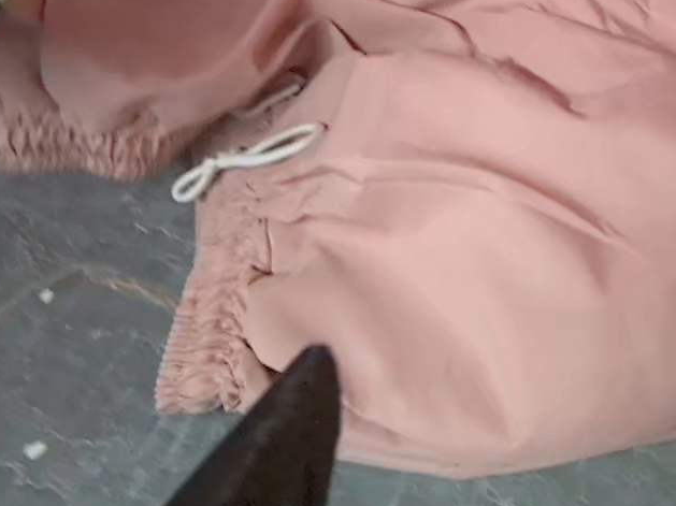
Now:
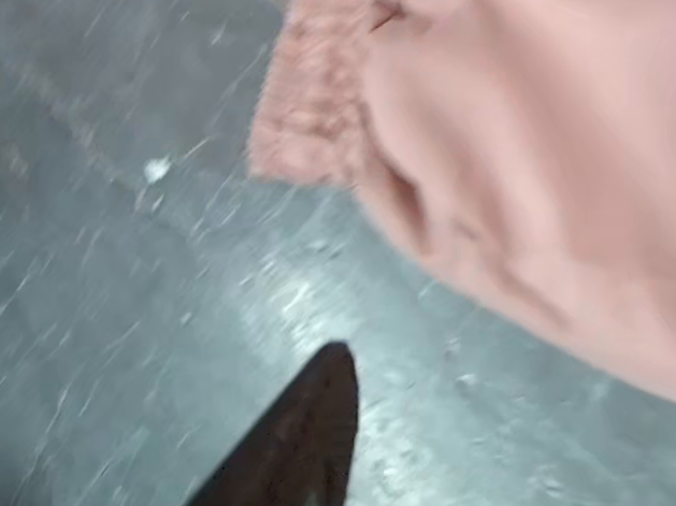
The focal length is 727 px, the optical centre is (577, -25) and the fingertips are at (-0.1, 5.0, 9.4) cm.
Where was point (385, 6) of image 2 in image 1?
[257, 269]
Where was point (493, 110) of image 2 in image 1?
[334, 316]
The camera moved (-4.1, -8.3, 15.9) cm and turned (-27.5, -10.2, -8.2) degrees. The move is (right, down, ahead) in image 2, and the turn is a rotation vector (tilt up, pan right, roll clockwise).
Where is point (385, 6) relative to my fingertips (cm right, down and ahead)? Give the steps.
Match in image 1: (257, 269)
Lens distortion: small, but non-square pixels can throw off triangulation
Estimated depth ≈ 24.7 cm
Right of the camera = (x - centre x) × depth / focal length = (385 - 577) × 24.7 / 727 = -6.5 cm
Down from the camera = (y - centre y) × depth / focal length = (6 - (-25)) × 24.7 / 727 = 1.1 cm
From the fingertips = (right, down, depth) - fingertips = (-6.5, 1.1, 24.7) - (-0.1, 5.0, 9.4) = (-6.4, -3.9, 15.3) cm
Between the fingers? no
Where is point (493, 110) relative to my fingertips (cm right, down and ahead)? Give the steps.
Match in image 1: (334, 316)
Lens distortion: small, but non-square pixels can throw off triangulation
Estimated depth ≈ 22.8 cm
Right of the camera ≈ -2.6 cm
Down from the camera ≈ 4.0 cm
From the fingertips = (right, down, depth) - fingertips = (-2.6, 4.0, 22.8) - (-0.1, 5.0, 9.4) = (-2.5, -1.0, 13.4) cm
Between the fingers? no
